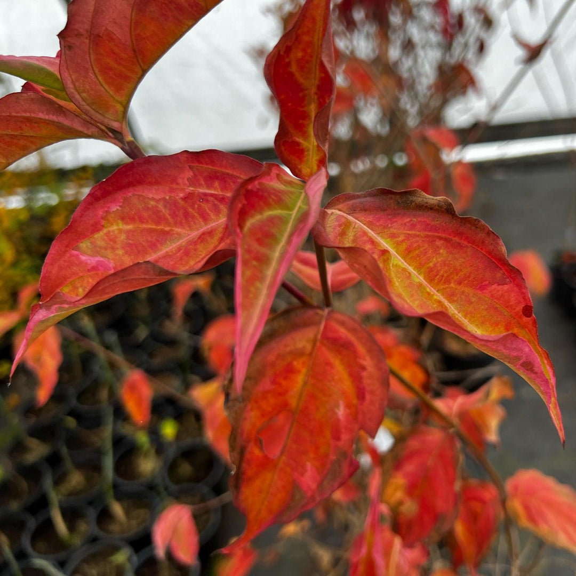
### Could you tell me the width of the thin twig near <474, 454>? Tell me briefly.
I'd say 3 millimeters.

